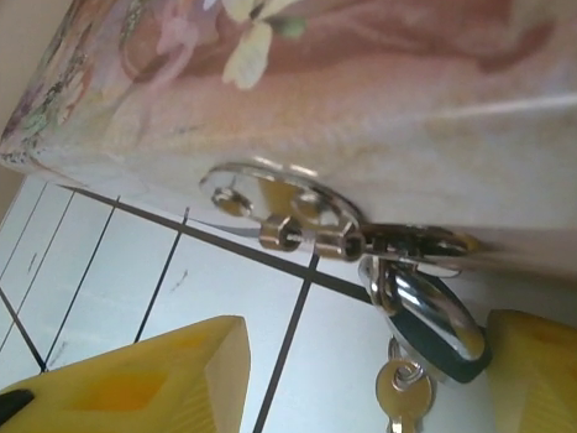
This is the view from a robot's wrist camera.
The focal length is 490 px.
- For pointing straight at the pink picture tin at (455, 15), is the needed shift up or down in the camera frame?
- Up
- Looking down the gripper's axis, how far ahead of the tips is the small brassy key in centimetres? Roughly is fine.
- Approx. 1 centimetre
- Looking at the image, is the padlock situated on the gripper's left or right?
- Right
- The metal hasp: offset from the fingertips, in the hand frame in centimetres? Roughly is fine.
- 1 centimetre left, 4 centimetres up and 2 centimetres back
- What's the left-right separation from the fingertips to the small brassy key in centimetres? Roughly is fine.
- 1 centimetre right
